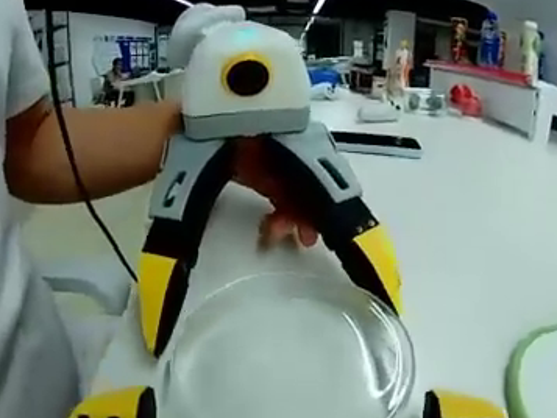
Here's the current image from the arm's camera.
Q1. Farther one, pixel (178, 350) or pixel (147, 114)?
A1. Pixel (147, 114) is deeper.

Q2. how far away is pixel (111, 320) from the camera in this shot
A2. It's about 31.7 cm away.

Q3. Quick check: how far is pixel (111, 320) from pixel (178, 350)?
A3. About 22.2 cm, straight-line.

